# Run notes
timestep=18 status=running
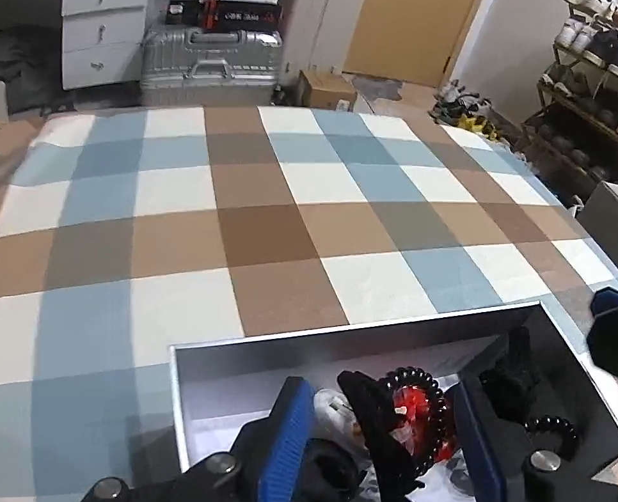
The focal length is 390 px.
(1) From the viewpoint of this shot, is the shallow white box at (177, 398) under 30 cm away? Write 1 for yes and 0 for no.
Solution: 1
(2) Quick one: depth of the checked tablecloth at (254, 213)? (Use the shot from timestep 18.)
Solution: 29.8 cm
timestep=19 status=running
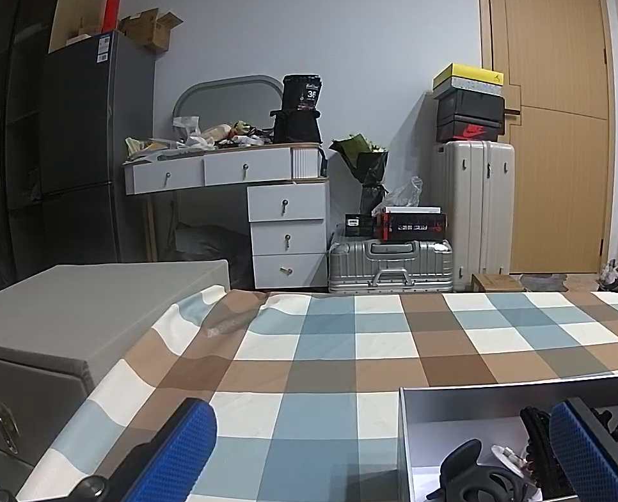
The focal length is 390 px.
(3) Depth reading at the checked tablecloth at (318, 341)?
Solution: 43.0 cm
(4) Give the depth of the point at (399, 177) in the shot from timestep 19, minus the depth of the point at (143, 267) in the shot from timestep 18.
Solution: 184.2 cm
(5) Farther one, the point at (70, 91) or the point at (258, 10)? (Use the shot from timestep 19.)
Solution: the point at (258, 10)
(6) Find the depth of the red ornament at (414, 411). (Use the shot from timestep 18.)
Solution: 16.2 cm
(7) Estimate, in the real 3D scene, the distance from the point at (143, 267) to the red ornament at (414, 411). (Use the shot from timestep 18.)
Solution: 18.4 cm
